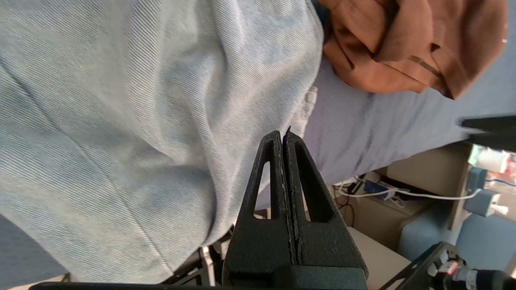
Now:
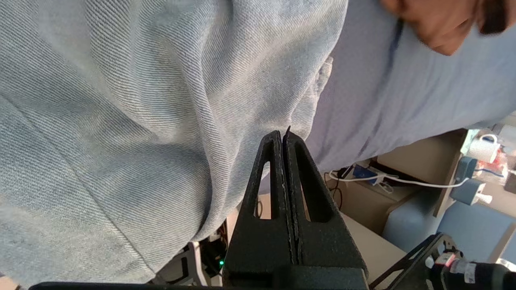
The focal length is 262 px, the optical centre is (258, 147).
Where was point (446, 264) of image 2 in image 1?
[449, 272]
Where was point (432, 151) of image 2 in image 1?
[440, 163]
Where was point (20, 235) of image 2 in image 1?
[76, 236]
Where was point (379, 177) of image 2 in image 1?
[390, 192]
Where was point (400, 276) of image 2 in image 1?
[403, 284]
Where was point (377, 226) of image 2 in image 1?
[391, 242]
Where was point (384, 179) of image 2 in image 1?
[396, 193]
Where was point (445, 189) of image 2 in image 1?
[457, 201]
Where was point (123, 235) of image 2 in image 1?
[148, 237]
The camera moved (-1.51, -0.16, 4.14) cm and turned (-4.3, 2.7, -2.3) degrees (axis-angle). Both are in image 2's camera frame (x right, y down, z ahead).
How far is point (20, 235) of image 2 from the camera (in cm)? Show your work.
Match in image 1: (76, 236)
Lens distortion: small
Without the rotation = (76, 236) rotated by (4.3, -2.7, 2.3) degrees = (58, 210)
Shift in x = 58 − 20 = 38 px
Pixels from centre = 58 − 258 = -200 px
Depth = (focal length × move right − pixels from centre × move ahead) ÷ shift = (262 × (-1.51) − (-200) × 4.14) ÷ 38 = (-395.62 − (-828)) ÷ 38 = 432.38 ÷ 38 = 11.4 cm
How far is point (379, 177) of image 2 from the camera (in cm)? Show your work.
Match in image 1: (390, 192)
Lens distortion: small
Without the rotation = (390, 192) rotated by (4.3, -2.7, 2.3) degrees = (372, 176)
Shift in x = 372 − 379 = -7 px, too small to triangulate
Depth by eye ≈ 130.5 cm
